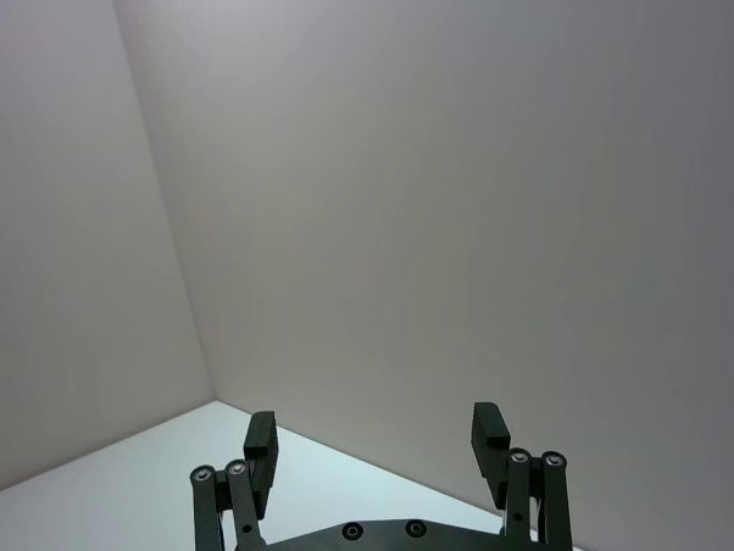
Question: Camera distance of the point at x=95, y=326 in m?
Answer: About 0.714 metres.

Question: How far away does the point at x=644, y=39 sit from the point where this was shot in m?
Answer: About 0.287 metres.

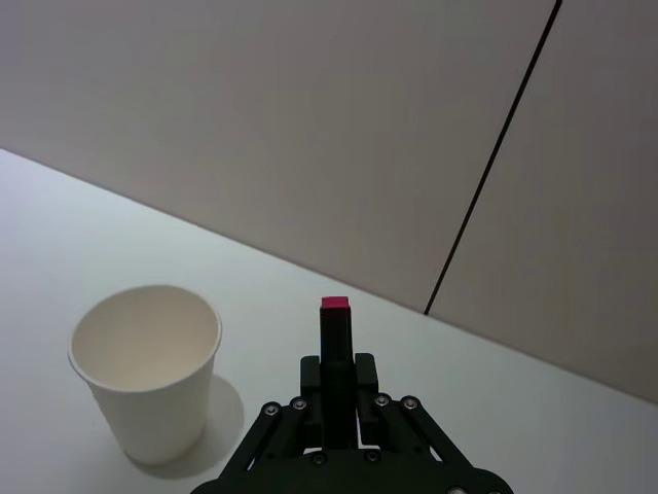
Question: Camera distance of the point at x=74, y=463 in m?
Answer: About 0.312 metres.

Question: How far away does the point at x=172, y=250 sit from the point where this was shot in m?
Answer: About 0.503 metres.

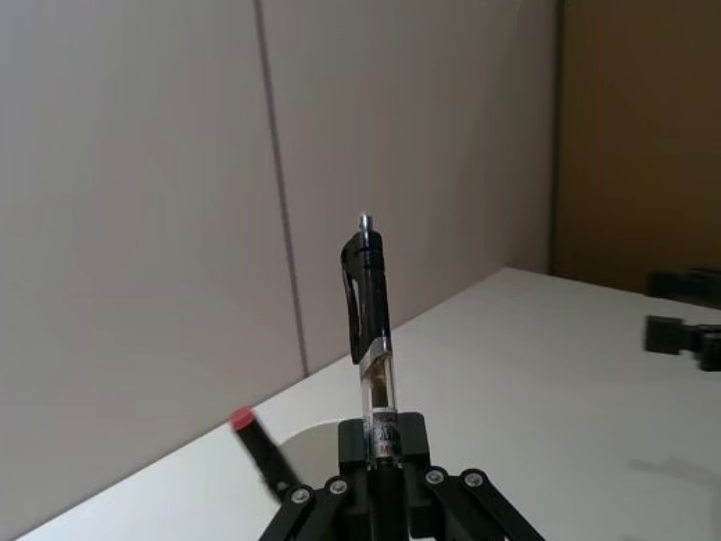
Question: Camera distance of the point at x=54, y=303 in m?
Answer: About 0.382 metres.

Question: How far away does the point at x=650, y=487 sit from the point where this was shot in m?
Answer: About 0.386 metres.

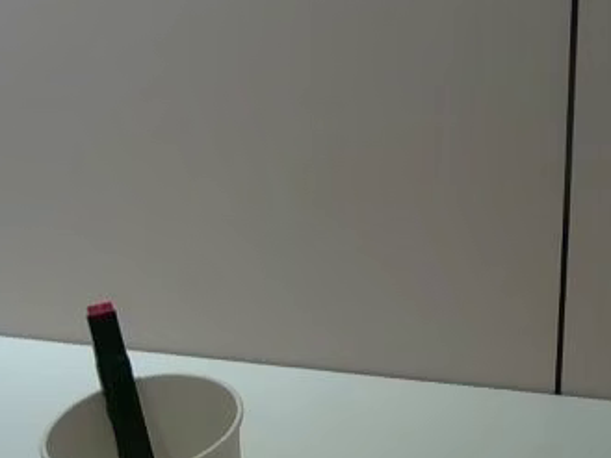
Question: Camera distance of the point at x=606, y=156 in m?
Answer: About 0.508 metres.

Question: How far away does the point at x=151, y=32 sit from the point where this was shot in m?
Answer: About 0.605 metres.

